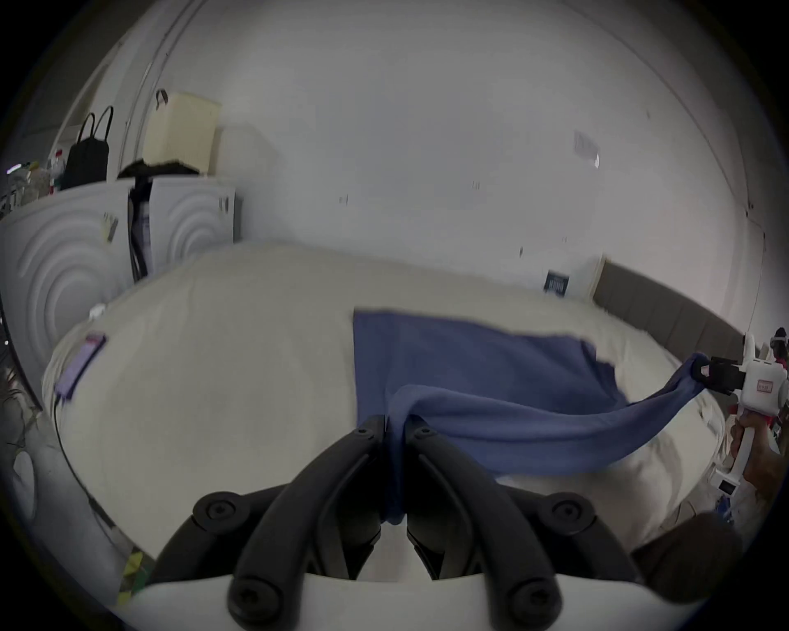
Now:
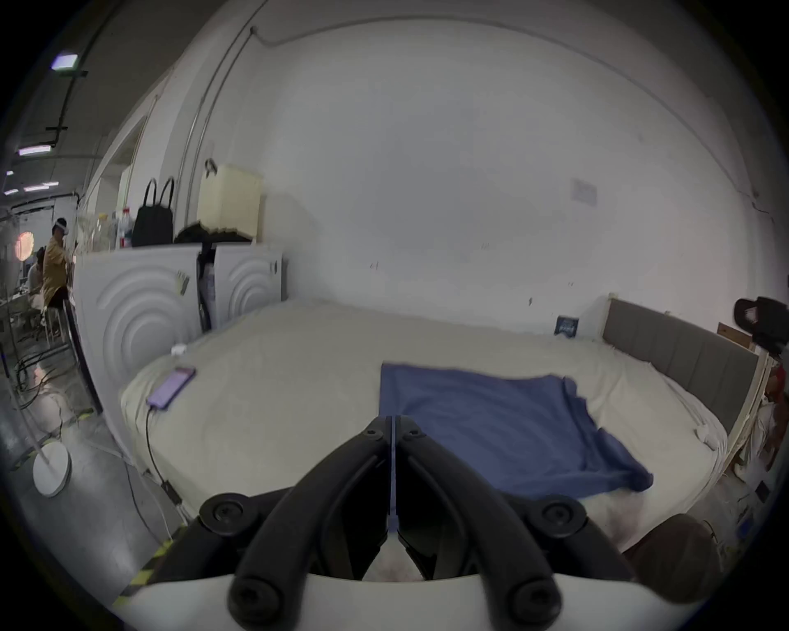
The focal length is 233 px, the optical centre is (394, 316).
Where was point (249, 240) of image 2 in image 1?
[196, 173]
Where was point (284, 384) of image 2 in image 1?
[207, 348]
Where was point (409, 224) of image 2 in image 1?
[387, 153]
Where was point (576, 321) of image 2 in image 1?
[566, 279]
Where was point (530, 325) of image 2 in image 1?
[520, 278]
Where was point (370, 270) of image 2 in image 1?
[338, 205]
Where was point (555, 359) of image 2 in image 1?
[557, 317]
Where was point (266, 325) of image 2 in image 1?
[205, 269]
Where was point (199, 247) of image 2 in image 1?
[131, 181]
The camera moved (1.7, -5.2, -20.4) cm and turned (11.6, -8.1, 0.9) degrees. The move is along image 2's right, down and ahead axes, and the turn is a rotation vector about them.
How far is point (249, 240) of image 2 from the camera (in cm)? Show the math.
Match in image 1: (196, 173)
Lens distortion: too large to triangulate
Estimated depth ≈ 110.9 cm
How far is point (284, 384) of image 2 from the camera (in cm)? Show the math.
Match in image 1: (207, 348)
Lens distortion: too large to triangulate
Estimated depth ≈ 51.8 cm
